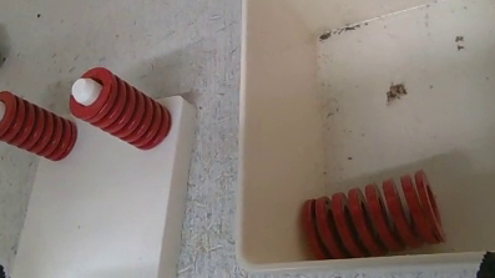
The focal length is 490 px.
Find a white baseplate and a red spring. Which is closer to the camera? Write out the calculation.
White baseplate: pixel (95, 268), depth ≈ 27.6 cm
Red spring: pixel (372, 222), depth ≈ 19.5 cm
Comparison: 19.5 < 27.6
Answer: red spring
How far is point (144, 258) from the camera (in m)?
0.259
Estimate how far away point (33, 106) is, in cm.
30.3
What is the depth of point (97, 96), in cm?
24.9
